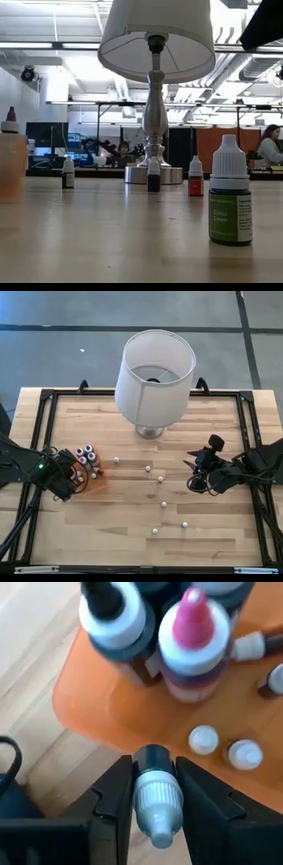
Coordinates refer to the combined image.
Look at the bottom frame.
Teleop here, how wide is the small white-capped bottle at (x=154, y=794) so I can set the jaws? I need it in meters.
Measured across, the small white-capped bottle at (x=154, y=794) comes to 0.017 m.
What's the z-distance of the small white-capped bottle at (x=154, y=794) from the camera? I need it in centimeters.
The z-distance from the camera to the small white-capped bottle at (x=154, y=794) is 7.9 cm.
